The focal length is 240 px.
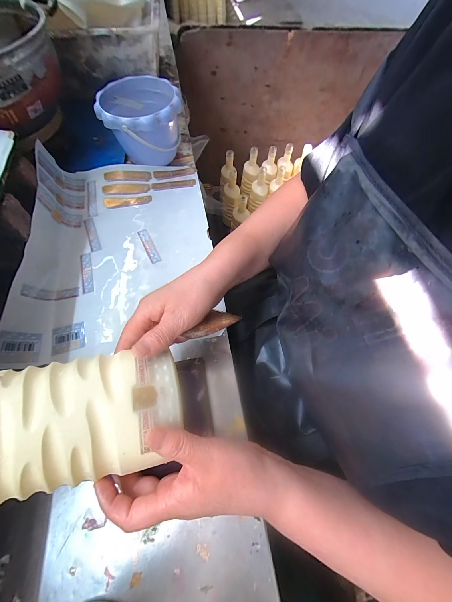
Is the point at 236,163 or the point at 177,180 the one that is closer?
the point at 177,180

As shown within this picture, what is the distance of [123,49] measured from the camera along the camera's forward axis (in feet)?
1.742

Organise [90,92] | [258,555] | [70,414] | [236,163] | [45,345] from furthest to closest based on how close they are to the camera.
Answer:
1. [236,163]
2. [90,92]
3. [45,345]
4. [258,555]
5. [70,414]

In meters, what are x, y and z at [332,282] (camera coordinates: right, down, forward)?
(0.088, -0.016, 0.199)

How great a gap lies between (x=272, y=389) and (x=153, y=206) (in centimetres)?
40.6

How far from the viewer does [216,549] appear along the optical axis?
260 mm

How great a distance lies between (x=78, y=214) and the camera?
0.463 metres

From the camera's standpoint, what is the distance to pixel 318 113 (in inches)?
46.26

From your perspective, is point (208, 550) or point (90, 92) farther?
point (90, 92)

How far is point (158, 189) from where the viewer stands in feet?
1.632

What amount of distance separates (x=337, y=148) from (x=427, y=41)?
88 mm

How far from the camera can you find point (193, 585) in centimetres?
24.9

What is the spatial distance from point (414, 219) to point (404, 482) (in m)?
0.178

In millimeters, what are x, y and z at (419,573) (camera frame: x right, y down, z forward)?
(149, 209, 184)

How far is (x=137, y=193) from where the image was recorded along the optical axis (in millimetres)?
490

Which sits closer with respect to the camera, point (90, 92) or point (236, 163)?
point (90, 92)

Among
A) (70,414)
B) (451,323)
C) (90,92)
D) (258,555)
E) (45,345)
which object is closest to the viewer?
(451,323)

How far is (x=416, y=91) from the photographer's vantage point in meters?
0.155

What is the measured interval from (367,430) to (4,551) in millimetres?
397

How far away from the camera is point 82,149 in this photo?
53.2 centimetres

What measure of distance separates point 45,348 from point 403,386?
0.430 m

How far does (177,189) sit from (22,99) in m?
0.261

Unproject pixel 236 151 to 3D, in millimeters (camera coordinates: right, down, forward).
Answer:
(56, -791, 1265)
